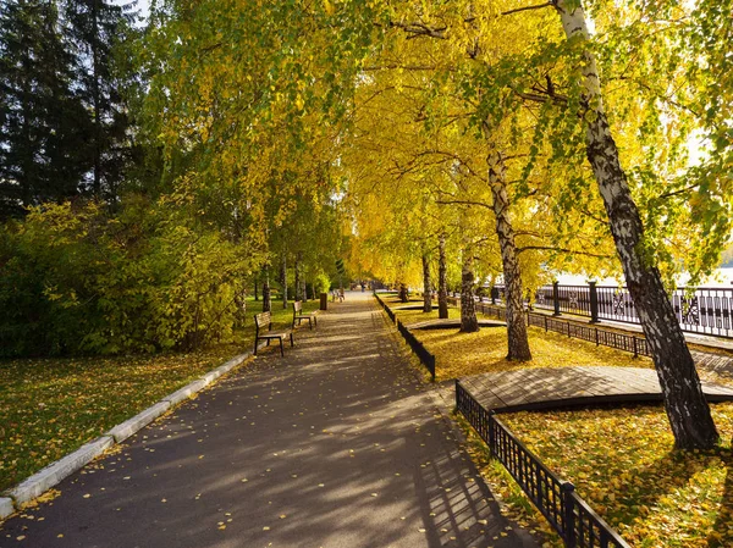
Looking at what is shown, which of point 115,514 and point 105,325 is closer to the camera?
point 115,514

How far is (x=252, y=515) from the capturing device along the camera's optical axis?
383cm

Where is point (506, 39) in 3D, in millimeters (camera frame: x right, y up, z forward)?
(2596, 4352, 8656)

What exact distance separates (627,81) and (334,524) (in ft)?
18.6

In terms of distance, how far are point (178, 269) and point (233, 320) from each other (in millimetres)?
2599

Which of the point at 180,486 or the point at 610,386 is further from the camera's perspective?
the point at 610,386

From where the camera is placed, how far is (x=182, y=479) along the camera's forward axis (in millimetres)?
4629

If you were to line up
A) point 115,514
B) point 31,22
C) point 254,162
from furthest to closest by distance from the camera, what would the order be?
point 31,22 > point 254,162 > point 115,514

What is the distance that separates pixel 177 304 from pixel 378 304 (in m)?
27.8

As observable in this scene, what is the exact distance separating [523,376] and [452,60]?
511 cm

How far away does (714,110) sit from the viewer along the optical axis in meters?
2.93

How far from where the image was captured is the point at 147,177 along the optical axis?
2042 cm

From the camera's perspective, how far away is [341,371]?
33.5 ft

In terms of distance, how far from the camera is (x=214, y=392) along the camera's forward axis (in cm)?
844

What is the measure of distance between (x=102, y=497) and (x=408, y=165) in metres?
8.45

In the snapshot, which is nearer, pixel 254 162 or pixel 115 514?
pixel 115 514

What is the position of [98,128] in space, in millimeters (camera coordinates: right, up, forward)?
(-12790, 6934, 22250)

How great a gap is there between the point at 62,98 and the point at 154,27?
20.3m

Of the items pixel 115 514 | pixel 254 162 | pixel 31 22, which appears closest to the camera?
pixel 115 514

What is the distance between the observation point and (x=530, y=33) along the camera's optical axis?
815 cm

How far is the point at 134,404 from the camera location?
7.30m

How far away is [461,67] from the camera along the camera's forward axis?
5.69 m

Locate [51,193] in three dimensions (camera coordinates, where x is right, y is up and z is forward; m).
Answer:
(-15.23, 3.90, 22.58)
